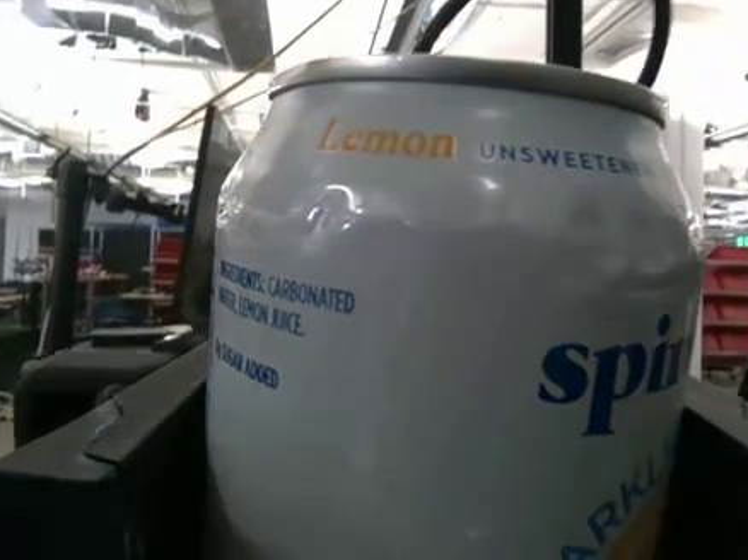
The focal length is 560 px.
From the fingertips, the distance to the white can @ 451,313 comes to 5.6 centimeters.
